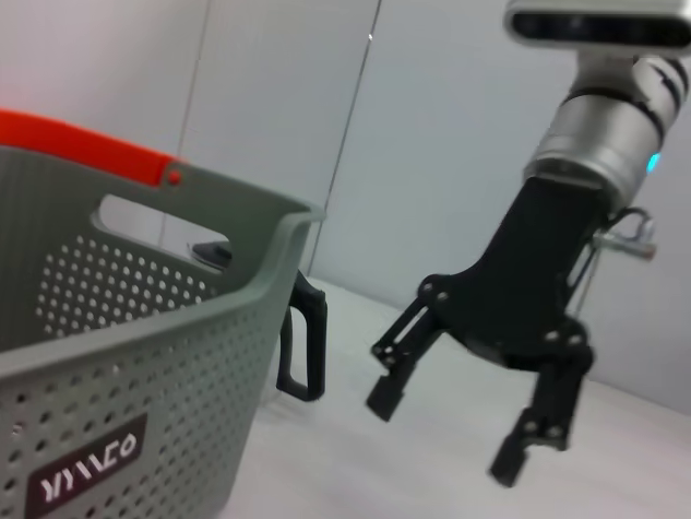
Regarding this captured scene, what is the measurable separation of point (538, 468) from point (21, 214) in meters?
0.45

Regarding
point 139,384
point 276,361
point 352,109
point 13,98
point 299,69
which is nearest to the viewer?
point 139,384

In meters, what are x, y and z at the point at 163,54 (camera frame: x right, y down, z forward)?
(-0.159, -0.180, 0.585)

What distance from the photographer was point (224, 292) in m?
0.42

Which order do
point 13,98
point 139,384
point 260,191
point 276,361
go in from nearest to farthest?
point 139,384 → point 260,191 → point 13,98 → point 276,361

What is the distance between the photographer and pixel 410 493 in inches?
18.78

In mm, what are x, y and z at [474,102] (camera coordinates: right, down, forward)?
(169, -207, 883)

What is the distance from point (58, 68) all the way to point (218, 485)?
323 mm

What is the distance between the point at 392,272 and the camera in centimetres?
94.8

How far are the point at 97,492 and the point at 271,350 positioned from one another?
0.448 feet

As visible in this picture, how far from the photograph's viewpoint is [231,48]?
67.2 cm

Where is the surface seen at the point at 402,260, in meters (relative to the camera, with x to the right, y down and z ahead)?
(0.080, 0.002, 0.941)

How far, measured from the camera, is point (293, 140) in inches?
32.93

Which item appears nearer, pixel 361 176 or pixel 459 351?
pixel 459 351

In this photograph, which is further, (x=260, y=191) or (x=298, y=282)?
(x=298, y=282)

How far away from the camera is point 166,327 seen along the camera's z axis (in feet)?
0.80

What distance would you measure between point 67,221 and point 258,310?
20.0 cm

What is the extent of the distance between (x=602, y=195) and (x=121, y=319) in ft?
1.03

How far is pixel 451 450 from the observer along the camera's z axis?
55.8 centimetres

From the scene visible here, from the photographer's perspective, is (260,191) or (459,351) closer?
(260,191)

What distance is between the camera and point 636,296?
83.2cm

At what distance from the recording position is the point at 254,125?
0.75 m

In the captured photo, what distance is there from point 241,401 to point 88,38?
0.32 m
